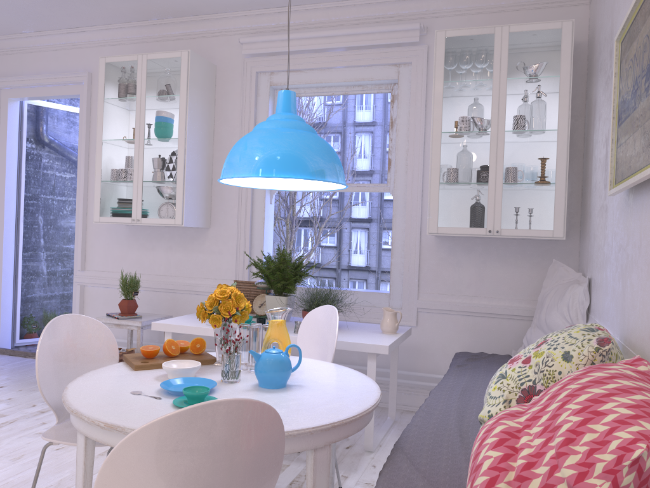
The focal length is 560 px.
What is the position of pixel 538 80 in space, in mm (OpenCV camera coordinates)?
(1291, -988, 3402)

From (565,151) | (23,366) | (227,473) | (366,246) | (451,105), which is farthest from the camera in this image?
(366,246)

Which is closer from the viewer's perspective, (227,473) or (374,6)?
(227,473)

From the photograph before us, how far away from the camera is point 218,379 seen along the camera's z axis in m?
2.15

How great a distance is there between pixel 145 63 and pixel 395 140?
1.98m

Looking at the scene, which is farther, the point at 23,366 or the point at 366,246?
the point at 366,246

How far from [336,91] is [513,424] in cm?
339

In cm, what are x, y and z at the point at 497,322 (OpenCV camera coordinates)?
(118, 54, 385)

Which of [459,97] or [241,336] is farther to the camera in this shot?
[459,97]

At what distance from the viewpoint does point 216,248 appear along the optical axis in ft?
14.9

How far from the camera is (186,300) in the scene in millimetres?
4616

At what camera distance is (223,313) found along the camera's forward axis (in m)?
2.28

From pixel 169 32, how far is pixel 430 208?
271cm

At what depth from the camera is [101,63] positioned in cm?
441

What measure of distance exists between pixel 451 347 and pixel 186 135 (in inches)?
97.0

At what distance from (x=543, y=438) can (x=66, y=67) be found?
5069 mm

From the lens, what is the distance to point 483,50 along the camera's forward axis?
3502mm

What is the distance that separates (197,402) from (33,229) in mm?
4564

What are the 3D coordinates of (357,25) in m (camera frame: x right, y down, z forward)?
(0.24, -1.62, 4.17)

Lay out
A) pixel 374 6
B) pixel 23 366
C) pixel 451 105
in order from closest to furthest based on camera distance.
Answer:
pixel 451 105, pixel 374 6, pixel 23 366

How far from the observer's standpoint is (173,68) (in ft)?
13.8

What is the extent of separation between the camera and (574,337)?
6.21 feet

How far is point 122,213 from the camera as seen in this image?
434 cm
